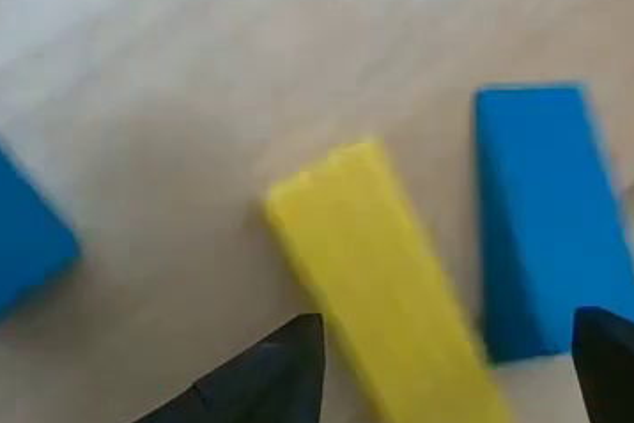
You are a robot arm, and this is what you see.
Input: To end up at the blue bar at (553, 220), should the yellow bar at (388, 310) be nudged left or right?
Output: right
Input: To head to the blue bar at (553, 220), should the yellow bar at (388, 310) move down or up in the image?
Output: up
